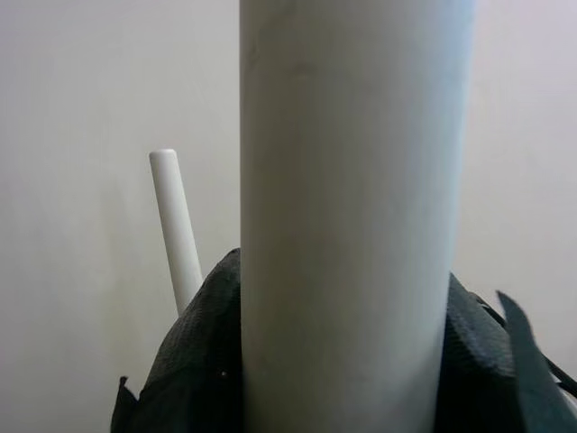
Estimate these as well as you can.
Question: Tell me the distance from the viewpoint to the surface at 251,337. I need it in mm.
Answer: 61 mm

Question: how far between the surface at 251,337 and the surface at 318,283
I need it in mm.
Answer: 16 mm

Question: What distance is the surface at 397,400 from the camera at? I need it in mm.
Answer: 56 mm

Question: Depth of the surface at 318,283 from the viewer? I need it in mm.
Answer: 54 mm

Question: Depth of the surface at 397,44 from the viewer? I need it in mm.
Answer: 51 mm

